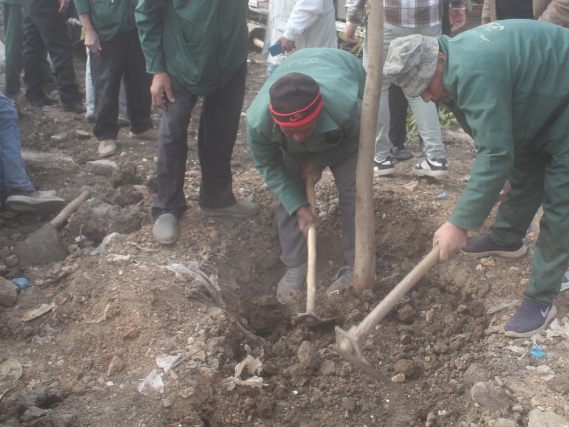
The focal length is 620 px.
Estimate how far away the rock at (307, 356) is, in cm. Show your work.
Edge pixels: (308, 341), (308, 369)
Physical size ≈ 13.2 cm
Size in the image = 369 − 341 = 28 px
Depth = focal length × physical size ÷ size in the image = 620 × 13.2 ÷ 28 = 292.3 cm
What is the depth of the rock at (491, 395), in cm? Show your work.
Edge pixels: (472, 386), (510, 406)
Physical size ≈ 18.2 cm
Size in the image = √((510 − 472)² + (406 − 386)²) = 43 px
Depth = focal length × physical size ÷ size in the image = 620 × 18.2 ÷ 43 = 262.4 cm
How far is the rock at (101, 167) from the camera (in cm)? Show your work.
Edge pixels: (85, 164), (117, 168)
Physical size ≈ 25.0 cm
Size in the image = √((117 − 85)² + (168 − 164)²) = 32 px
Depth = focal length × physical size ÷ size in the image = 620 × 25.0 ÷ 32 = 484.4 cm
